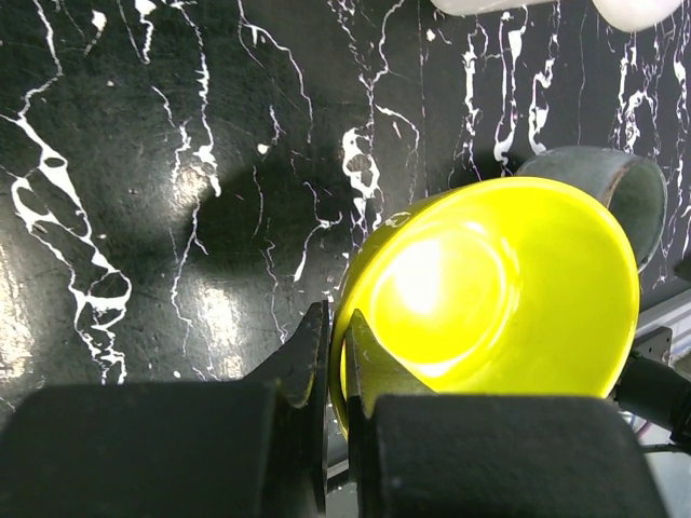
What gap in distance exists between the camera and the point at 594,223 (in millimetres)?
136

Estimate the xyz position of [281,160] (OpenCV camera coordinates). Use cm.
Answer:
(-3.7, -5.8, 23.6)

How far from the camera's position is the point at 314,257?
0.26 metres

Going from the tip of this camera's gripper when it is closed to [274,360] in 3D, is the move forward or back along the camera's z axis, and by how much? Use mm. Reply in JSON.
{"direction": "back", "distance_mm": 56}

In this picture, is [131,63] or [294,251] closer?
[131,63]

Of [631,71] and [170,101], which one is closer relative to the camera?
[170,101]

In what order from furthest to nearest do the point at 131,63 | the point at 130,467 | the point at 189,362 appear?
1. the point at 189,362
2. the point at 131,63
3. the point at 130,467

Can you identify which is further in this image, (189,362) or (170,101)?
(189,362)

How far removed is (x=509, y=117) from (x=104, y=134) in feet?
0.89

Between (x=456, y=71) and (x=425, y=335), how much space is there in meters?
0.20

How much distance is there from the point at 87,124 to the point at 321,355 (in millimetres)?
164

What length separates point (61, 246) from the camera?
0.632 ft

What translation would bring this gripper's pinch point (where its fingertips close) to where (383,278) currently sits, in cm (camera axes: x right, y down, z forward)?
(1.6, -1.3, 1.7)

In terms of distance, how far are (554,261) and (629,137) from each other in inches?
12.90

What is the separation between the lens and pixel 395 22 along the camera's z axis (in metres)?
0.26

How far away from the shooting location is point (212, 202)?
0.22 meters

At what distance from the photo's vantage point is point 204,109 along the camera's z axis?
0.694 ft

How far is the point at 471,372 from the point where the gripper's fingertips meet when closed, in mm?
75

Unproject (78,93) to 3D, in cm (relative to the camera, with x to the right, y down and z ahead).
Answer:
(-11.9, -7.5, 18.5)

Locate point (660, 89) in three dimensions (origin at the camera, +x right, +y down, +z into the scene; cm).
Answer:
(30.9, -17.2, 41.0)

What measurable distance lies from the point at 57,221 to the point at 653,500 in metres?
0.23

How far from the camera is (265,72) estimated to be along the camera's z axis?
0.22 metres

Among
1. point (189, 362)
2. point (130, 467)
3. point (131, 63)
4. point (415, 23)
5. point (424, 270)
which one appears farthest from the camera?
point (415, 23)

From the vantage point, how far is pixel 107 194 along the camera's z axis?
0.650 ft

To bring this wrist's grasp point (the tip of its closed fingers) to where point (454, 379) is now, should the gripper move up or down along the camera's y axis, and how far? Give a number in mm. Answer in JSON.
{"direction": "down", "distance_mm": 33}

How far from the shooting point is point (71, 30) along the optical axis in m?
0.18

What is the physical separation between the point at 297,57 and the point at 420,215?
15.9 centimetres
